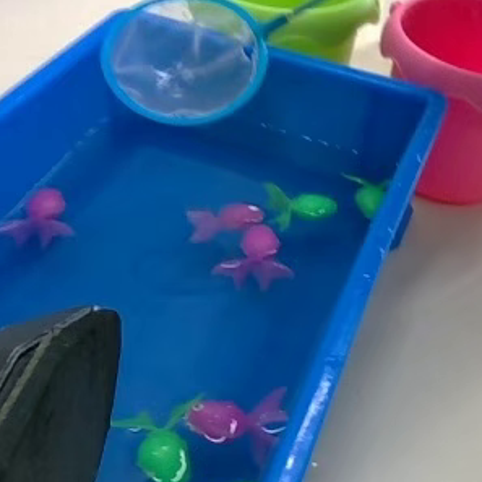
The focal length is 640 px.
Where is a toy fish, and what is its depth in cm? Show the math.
Location: (46, 205)
Edge pixels: (4, 235), (64, 209)
Apparent size = √((64 - 4)² + (235 - 209)²) = 65 px
Real size ≈ 3.1 cm
Depth = focal length · real size / apparent size = 640 · 3.1 / 65 = 30.5 cm
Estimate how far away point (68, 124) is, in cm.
33.1
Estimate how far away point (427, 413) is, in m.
0.30
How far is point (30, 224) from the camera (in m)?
0.32
